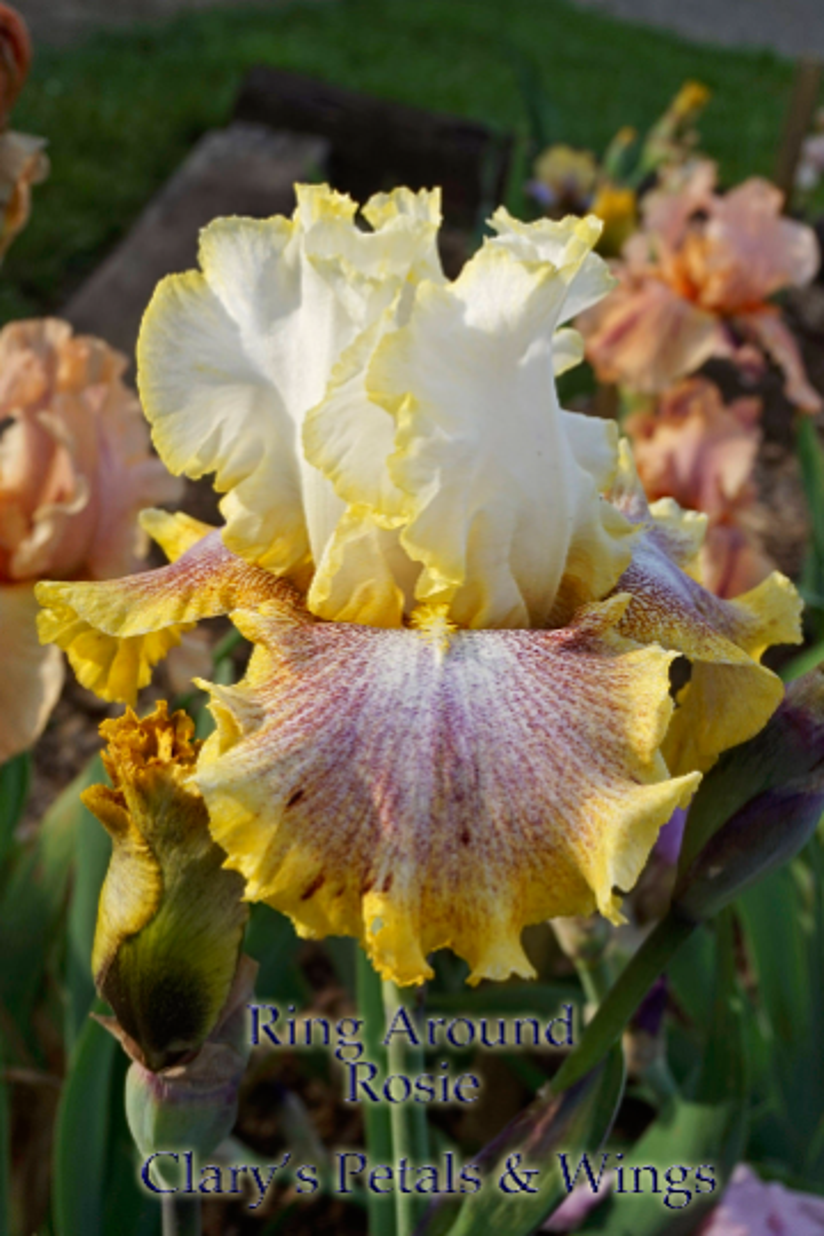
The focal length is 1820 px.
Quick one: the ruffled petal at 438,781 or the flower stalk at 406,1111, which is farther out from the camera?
The flower stalk is farther.
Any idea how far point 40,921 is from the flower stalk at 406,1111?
Best guess: 18.9 cm.
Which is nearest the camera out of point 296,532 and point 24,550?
Point 296,532 is in front.
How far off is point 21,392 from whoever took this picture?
It's about 53.1 cm away.
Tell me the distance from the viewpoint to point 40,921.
About 55.5 cm.
